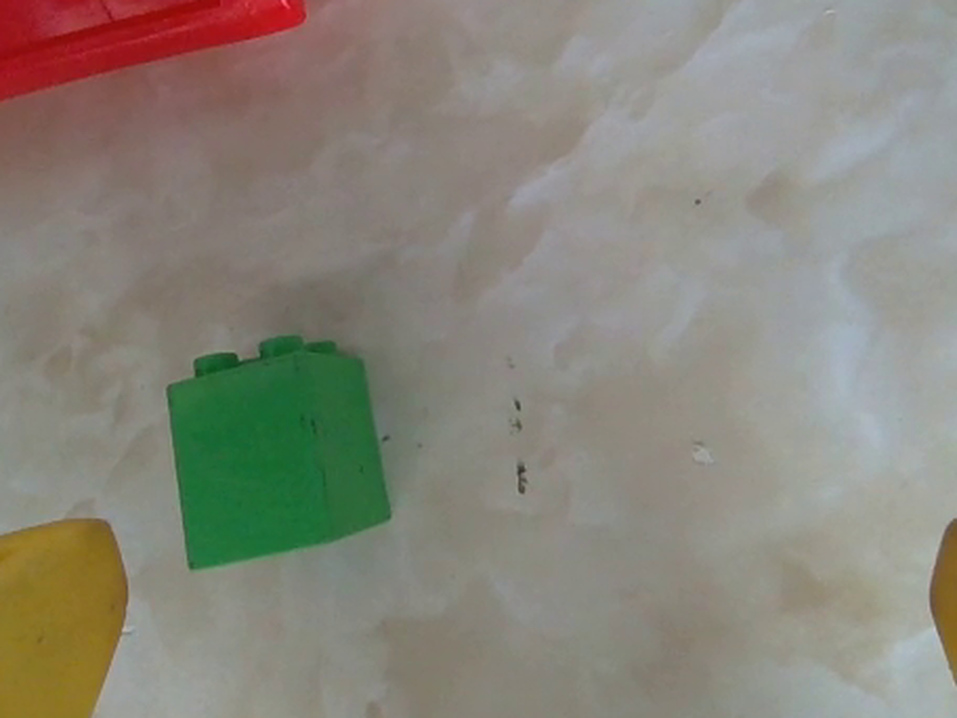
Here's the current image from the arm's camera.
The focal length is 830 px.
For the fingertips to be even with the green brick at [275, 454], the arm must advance 6.2 cm.
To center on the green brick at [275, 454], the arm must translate left.
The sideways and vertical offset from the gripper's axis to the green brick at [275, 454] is 5.0 cm left and 3.6 cm down.
